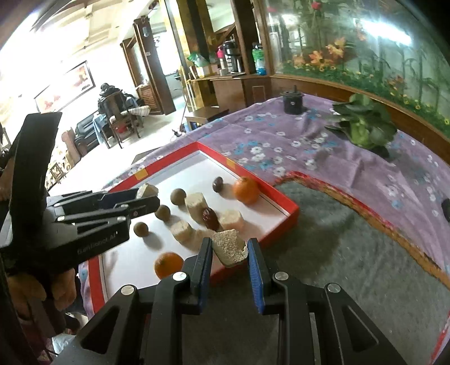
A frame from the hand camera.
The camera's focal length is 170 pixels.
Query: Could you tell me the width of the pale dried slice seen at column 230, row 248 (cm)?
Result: 2.1 cm.
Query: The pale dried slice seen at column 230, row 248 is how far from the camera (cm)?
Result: 11.2 cm.
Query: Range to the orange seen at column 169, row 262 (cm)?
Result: 15.9 cm.
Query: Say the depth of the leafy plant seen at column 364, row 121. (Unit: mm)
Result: 237 mm.
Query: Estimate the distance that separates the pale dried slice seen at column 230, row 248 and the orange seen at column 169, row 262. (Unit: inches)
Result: 3.2 in.
